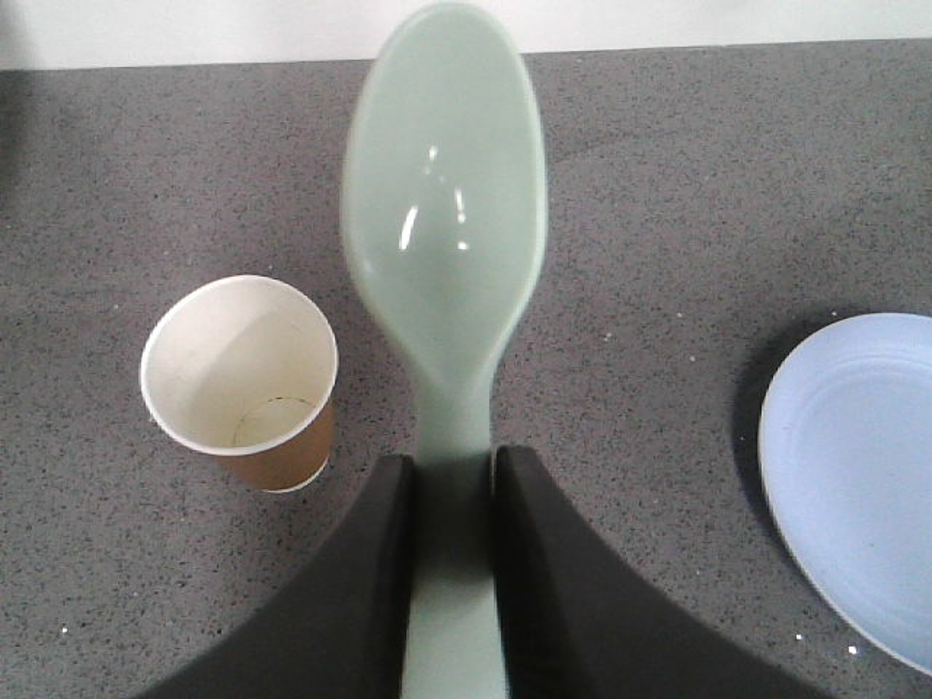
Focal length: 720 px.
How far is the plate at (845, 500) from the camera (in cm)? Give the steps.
Physical span ≈ 18.5 cm
Edge pixels: (845, 321), (845, 618)
Span in pixels = 618 − 321 = 297 px
Distance from the camera = focal length × physical span ÷ span in pixels = 720 × 18.5 ÷ 297 = 44.8 cm
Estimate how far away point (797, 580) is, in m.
0.423
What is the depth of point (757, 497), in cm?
44.5
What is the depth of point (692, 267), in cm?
52.5
